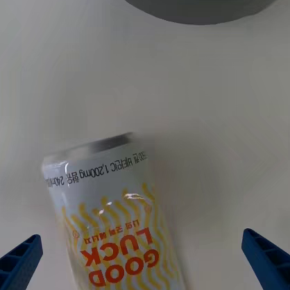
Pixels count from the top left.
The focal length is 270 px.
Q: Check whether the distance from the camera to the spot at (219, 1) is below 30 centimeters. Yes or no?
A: yes
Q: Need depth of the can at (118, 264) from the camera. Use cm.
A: 11.8 centimeters
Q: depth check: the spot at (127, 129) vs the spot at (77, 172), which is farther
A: the spot at (127, 129)
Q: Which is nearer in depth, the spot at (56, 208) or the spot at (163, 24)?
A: the spot at (56, 208)
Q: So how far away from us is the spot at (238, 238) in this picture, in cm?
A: 17.2 centimeters
